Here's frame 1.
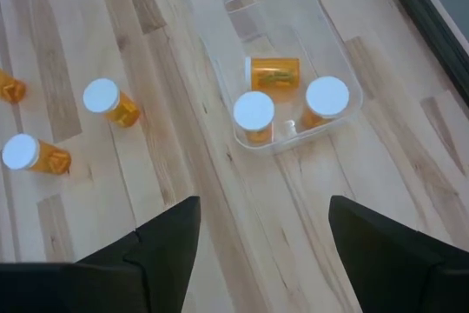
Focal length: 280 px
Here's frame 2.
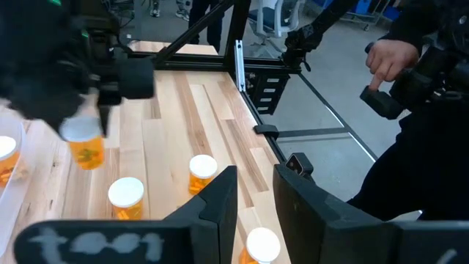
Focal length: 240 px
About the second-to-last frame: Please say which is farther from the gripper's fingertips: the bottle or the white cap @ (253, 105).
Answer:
bottle
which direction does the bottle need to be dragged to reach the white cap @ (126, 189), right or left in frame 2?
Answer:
left
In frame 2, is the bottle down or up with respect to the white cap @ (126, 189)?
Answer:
down
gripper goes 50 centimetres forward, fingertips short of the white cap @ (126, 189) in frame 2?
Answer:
no
